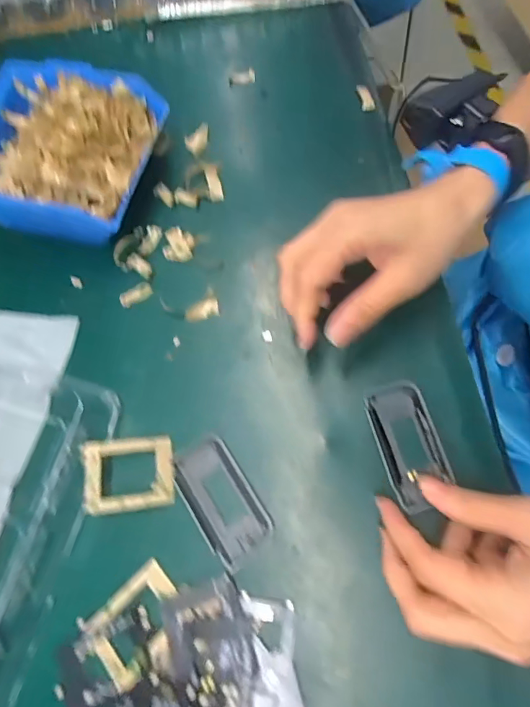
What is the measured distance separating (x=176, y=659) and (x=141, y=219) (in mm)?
299

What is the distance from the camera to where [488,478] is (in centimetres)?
30.2

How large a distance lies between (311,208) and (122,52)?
0.922ft

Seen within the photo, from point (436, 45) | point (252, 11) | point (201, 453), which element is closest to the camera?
point (201, 453)

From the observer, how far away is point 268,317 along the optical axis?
35.2 cm

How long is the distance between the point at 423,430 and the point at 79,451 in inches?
8.54

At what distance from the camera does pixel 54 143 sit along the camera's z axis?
342 mm

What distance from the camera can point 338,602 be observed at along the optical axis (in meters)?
0.298

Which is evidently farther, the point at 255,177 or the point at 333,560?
the point at 255,177

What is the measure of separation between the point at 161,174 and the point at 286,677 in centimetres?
36.0

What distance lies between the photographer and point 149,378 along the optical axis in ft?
1.138

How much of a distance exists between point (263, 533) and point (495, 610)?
0.438 feet

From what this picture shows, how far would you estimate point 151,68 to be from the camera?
457mm

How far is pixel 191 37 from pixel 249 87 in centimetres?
9.5

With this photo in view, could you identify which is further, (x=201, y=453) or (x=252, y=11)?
(x=252, y=11)

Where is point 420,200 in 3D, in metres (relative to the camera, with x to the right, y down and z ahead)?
(0.094, -0.093, 0.272)

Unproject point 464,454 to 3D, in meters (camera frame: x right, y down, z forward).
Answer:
(0.129, 0.063, 0.311)

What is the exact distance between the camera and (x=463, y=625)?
0.804 ft

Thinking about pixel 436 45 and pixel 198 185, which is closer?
pixel 198 185

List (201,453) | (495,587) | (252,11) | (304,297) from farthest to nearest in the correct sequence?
1. (252,11)
2. (201,453)
3. (304,297)
4. (495,587)

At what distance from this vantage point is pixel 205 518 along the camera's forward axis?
314 mm

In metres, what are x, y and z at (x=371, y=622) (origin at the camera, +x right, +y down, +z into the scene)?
(0.063, 0.152, 0.294)

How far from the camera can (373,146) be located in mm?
384
